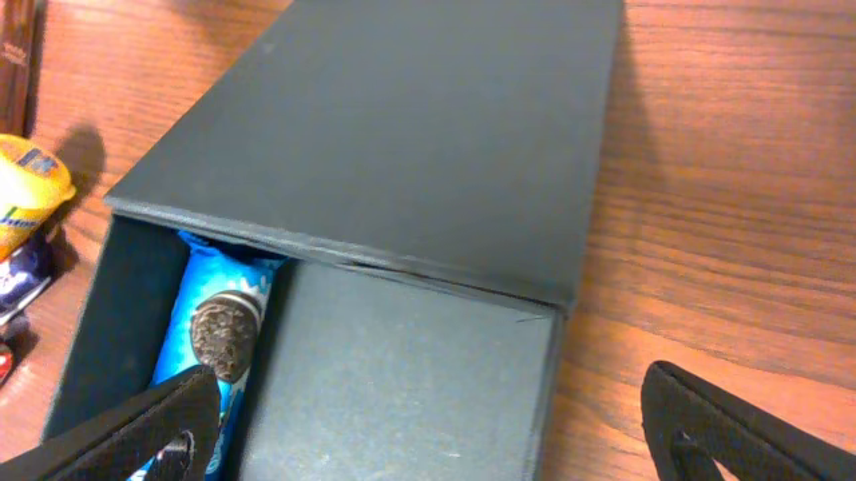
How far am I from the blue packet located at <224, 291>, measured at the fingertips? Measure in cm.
About 15.4 cm.

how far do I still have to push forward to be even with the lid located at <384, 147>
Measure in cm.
About 11.6 cm.

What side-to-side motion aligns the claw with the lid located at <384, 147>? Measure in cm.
1.8 cm to the left.

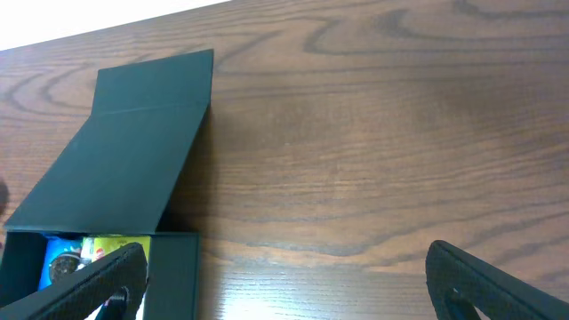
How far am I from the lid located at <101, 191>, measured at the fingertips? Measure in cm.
About 29.6 cm.

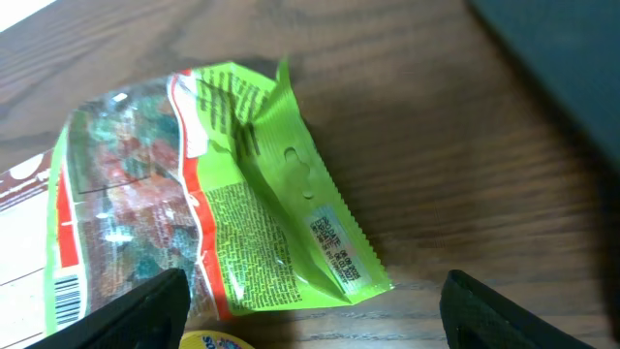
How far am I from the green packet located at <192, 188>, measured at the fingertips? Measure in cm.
About 8.7 cm.

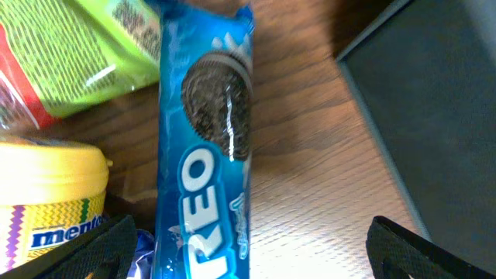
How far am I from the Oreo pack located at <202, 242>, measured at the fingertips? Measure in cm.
About 2.1 cm.

